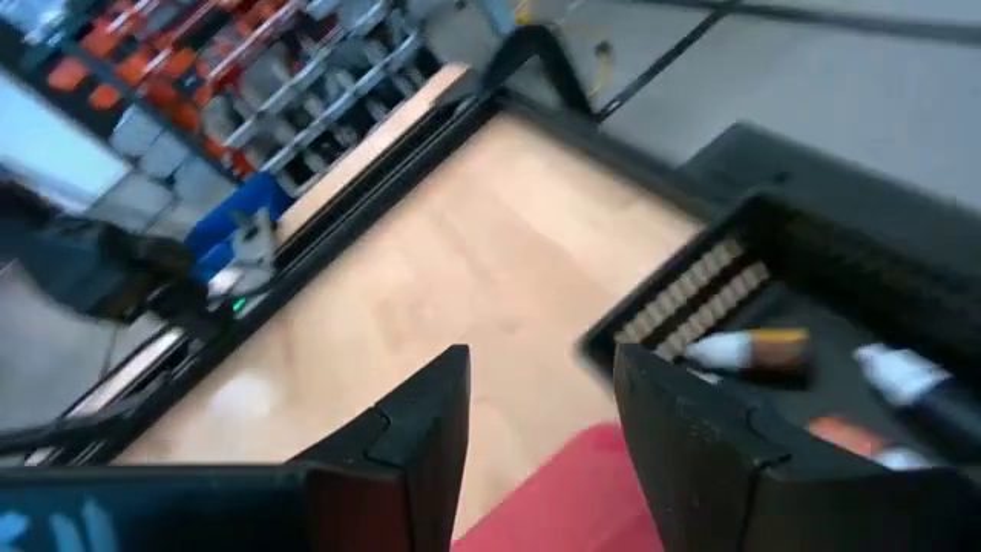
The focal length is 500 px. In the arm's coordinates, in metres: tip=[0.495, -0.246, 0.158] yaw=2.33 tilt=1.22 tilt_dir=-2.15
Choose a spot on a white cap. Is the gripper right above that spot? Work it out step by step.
White cap: pixel (900, 373)
Where the gripper would land: (709, 545)
Error right in the picture ~ 0.087 m
Error up in the picture ~ 0.042 m
Picture right, in the arm's axes = (cos(yaw), sin(yaw)) = (cos(2.33), sin(2.33)) = (-0.688, 0.725)
Picture up, in the arm's axes = (-sin(yaw), cos(yaw)) = (-0.725, -0.688)
Move = error right * picture right + error up * picture up = 0.087 * (-0.688, 0.725) + 0.042 * (-0.725, -0.688) = (-0.090, 0.034) m
New position = tip + move = (0.495, -0.246) + (-0.090, 0.034) = (0.405, -0.212) m
Distance to move = sqrt((-0.090)**2 + 0.034**2) = 0.096 m
Lined up (within 0.02 m)? 0.096 >= 0.02, so no
